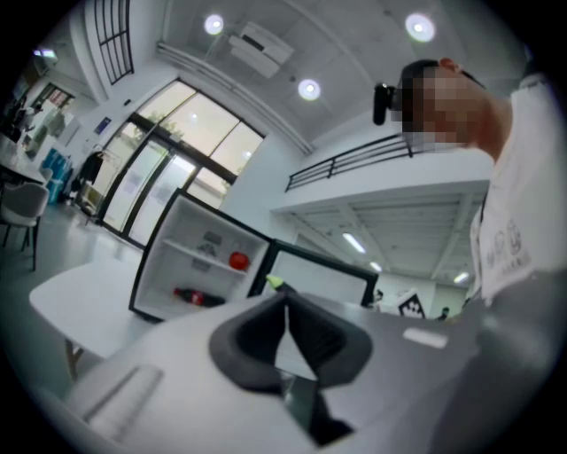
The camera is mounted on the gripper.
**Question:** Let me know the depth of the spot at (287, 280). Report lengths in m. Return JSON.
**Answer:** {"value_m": 0.46}

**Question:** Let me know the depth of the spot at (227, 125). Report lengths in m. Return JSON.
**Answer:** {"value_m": 3.13}

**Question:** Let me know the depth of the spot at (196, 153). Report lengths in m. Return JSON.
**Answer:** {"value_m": 2.73}

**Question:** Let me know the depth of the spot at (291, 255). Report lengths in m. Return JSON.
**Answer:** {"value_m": 0.48}

